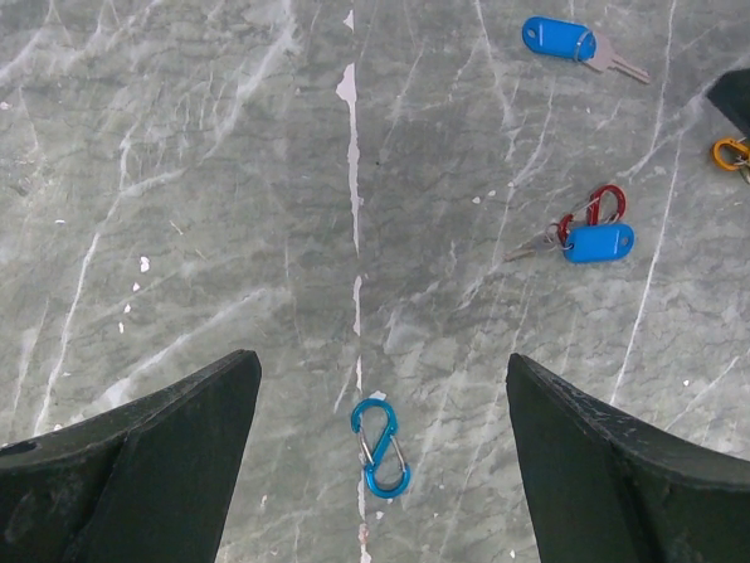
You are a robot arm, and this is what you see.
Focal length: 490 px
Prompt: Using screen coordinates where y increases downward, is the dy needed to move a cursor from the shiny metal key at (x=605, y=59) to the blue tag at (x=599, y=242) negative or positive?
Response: positive

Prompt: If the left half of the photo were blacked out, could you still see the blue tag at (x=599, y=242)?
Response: yes

